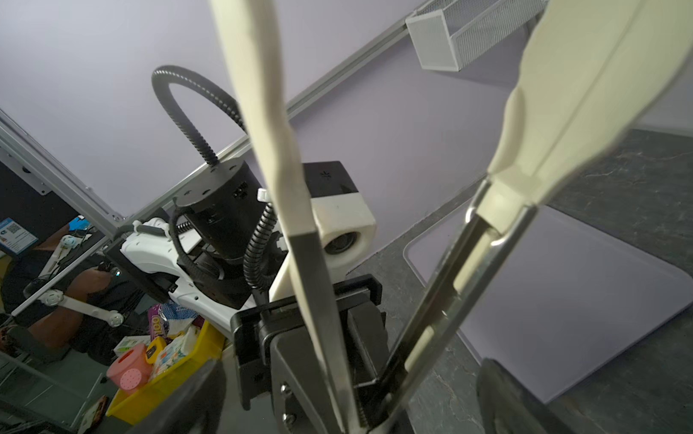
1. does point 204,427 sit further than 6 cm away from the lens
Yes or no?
Yes
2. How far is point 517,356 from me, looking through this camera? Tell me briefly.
The distance from the camera to point 517,356 is 39.9 cm.
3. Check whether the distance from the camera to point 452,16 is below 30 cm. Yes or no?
No
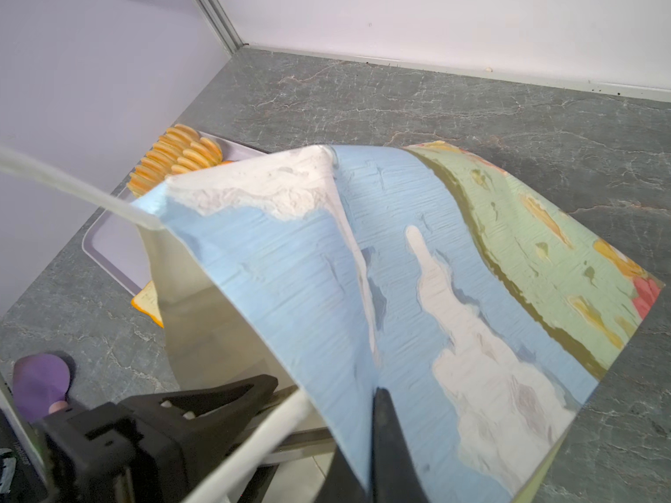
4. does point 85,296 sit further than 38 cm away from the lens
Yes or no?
Yes
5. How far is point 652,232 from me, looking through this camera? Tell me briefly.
The distance from the camera to point 652,232 is 26.6 cm.
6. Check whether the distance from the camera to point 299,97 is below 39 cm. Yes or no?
No
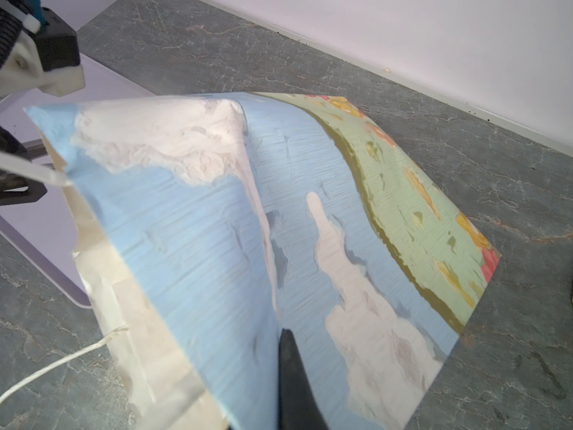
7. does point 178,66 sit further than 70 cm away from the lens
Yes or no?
No
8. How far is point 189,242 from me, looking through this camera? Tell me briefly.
The distance from the camera to point 189,242 is 6.9 cm.
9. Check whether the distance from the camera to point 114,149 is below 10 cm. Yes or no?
Yes
